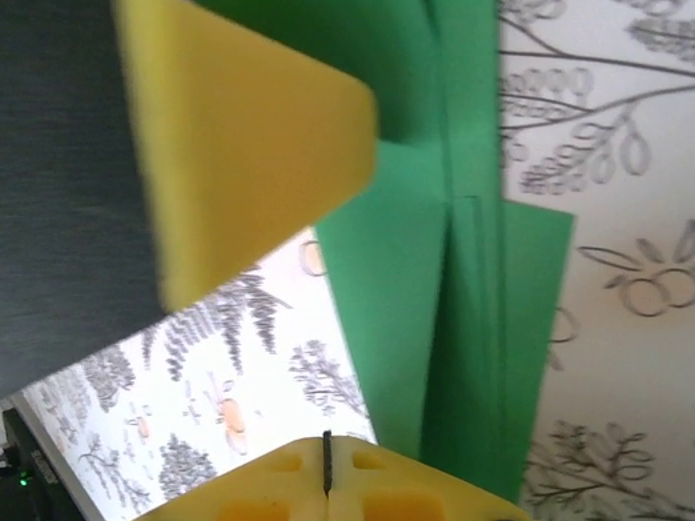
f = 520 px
In this picture, how far from the camera is the surface at (409, 164) in cm?
8.9cm.
Of the surface at (314, 48) and the surface at (669, 469), which is a longer way from the camera?
The surface at (314, 48).
For this image, determine the depth of the paper at (424, 263). Report lengths in cm.
9.1cm.
